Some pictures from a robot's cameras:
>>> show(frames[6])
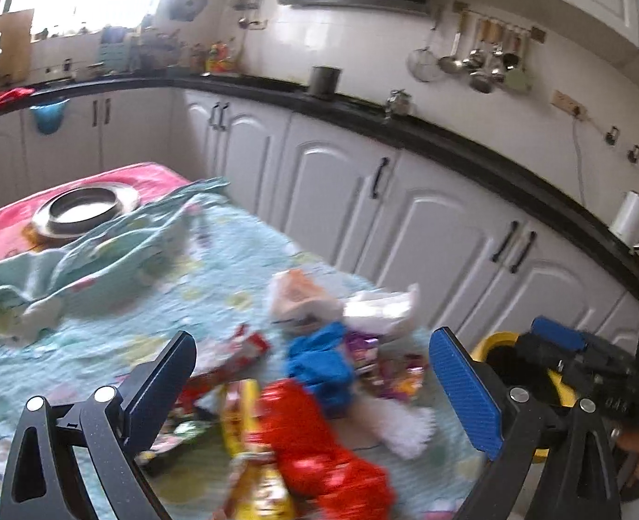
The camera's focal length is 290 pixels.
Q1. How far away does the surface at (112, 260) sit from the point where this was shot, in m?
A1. 0.281 meters

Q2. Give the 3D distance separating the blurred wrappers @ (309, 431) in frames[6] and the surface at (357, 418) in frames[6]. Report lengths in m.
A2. 0.063 meters

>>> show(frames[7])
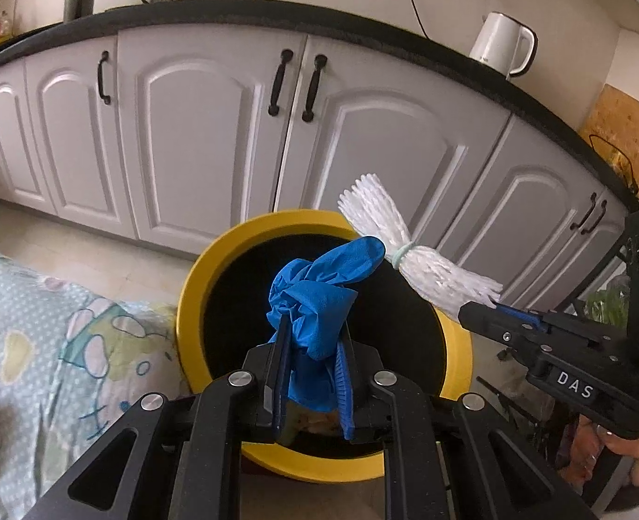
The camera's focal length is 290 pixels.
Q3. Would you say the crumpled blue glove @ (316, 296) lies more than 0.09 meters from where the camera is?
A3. yes

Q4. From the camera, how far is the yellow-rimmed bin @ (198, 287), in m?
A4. 0.226 meters

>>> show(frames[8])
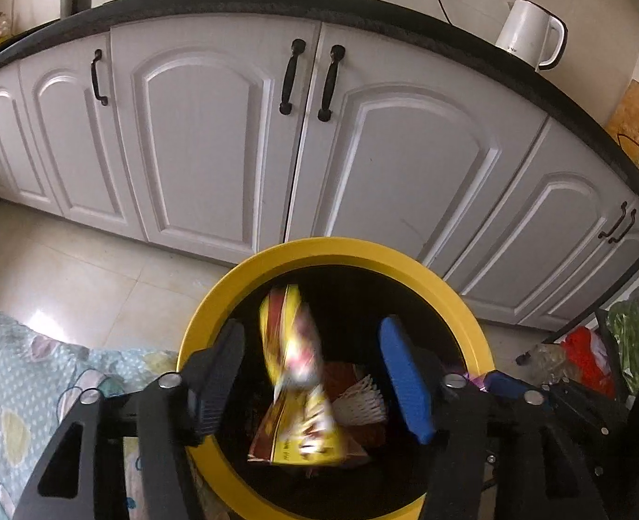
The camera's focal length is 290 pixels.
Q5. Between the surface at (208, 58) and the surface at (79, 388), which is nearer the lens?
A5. the surface at (79, 388)

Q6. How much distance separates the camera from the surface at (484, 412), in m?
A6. 0.064 meters

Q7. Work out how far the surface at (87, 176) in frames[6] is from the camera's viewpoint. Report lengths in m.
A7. 1.011 meters

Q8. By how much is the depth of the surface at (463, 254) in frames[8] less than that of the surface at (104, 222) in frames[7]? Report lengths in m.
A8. 0.103 meters

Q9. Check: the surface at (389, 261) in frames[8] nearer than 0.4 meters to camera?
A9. yes

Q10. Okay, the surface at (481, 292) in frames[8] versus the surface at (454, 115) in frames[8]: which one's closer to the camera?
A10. the surface at (454, 115) in frames[8]

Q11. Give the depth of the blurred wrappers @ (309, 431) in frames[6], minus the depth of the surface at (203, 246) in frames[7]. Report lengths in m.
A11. -0.559 meters

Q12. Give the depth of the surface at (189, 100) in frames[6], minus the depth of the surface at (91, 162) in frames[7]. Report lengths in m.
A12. 0.608 meters

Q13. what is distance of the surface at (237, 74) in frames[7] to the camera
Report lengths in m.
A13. 0.416 meters

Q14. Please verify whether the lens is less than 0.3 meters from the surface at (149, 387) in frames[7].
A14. yes

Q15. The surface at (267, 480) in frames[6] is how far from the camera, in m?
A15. 0.147 meters

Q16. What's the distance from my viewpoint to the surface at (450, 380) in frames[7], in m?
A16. 0.232 meters

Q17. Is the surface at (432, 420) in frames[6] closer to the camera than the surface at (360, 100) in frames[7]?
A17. yes

